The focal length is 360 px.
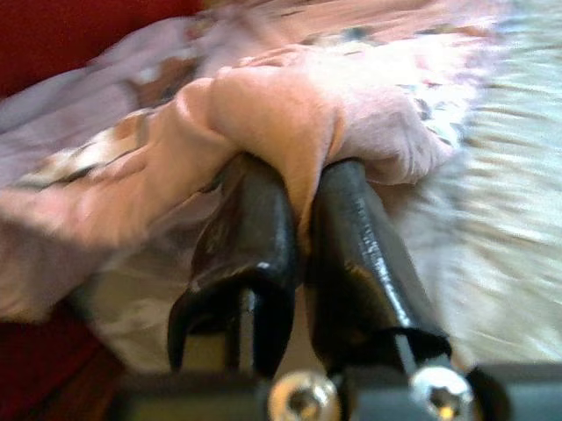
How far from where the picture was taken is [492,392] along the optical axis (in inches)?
2.11

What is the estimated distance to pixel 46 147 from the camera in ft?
1.304

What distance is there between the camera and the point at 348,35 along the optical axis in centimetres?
69.7

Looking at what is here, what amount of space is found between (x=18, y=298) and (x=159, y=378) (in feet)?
1.298

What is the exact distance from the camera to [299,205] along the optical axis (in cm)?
6.4

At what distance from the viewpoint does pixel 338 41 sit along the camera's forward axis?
69.2 centimetres

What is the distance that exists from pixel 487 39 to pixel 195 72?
52.2 cm

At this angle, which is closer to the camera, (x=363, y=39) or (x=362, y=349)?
(x=362, y=349)

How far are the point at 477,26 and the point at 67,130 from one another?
0.704m

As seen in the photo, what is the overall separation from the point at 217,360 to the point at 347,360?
31mm

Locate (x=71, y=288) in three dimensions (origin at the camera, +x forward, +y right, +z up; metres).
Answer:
(0.388, -0.226, -0.090)

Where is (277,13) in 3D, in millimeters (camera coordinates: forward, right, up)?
(799, -2, 440)

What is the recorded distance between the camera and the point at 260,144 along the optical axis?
7.2 cm

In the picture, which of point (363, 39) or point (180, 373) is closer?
point (180, 373)

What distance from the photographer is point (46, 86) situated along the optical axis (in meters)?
0.518

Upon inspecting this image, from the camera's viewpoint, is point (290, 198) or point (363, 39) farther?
point (363, 39)

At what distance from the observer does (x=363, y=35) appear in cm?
69.1

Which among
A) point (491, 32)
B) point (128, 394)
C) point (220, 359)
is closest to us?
point (128, 394)

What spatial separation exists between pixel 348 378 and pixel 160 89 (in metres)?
0.525

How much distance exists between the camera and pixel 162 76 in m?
0.526

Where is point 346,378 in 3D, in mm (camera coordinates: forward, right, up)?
(60, 12, -29)

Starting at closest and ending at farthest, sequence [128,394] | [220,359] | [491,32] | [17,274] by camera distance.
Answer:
[128,394] < [220,359] < [17,274] < [491,32]
